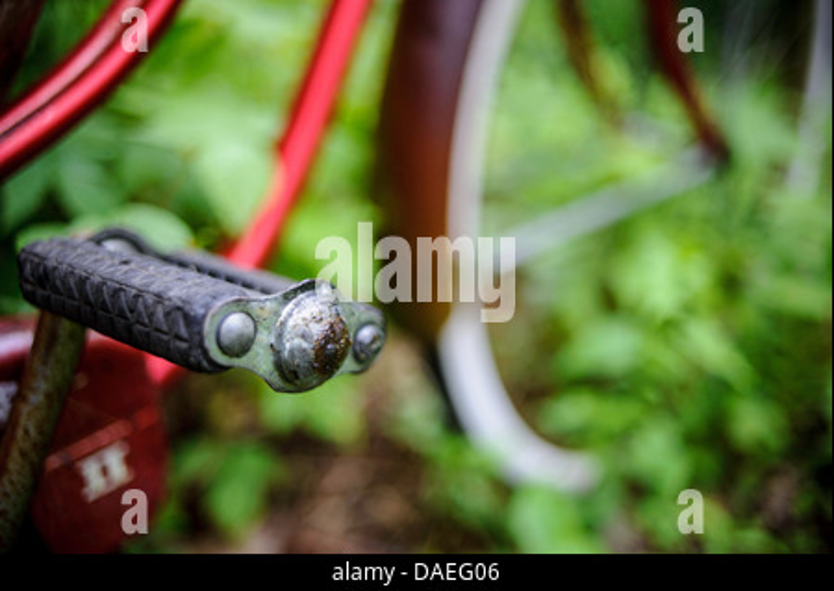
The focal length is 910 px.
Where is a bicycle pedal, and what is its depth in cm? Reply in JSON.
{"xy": [201, 308], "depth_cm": 24.7}
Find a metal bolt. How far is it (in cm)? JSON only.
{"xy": [310, 341], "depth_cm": 26.0}
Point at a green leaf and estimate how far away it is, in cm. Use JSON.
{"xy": [241, 488], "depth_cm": 57.9}
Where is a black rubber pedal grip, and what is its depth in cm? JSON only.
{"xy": [126, 297], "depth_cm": 26.4}
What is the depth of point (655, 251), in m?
0.616
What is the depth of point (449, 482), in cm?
59.8
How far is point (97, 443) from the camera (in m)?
0.343
